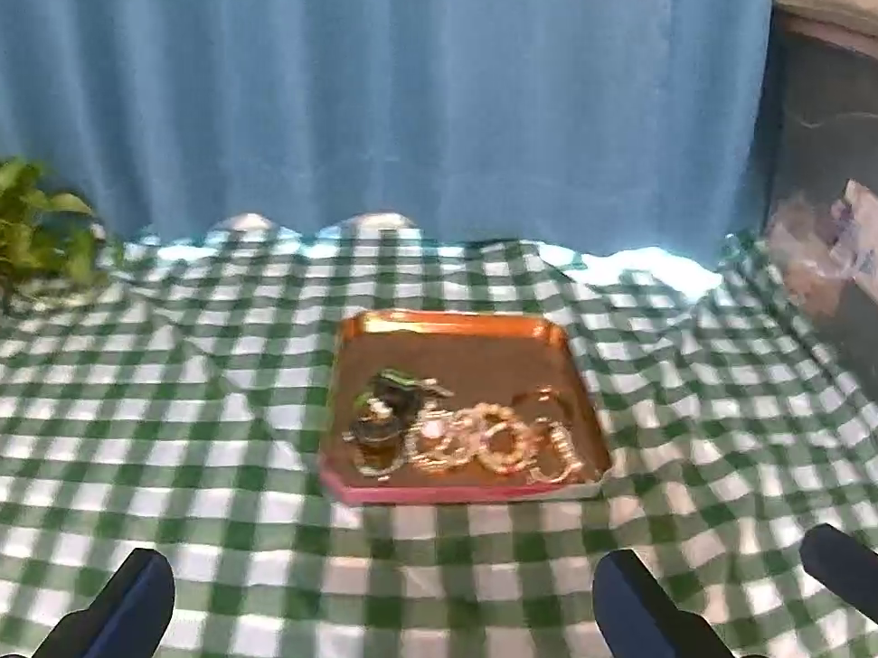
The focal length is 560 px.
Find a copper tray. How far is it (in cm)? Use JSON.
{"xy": [486, 358], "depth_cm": 59.1}
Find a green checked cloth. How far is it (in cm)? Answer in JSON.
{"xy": [154, 407], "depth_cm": 53.5}
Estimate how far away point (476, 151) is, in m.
0.652
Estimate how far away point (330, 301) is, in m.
0.668
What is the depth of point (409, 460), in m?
0.481
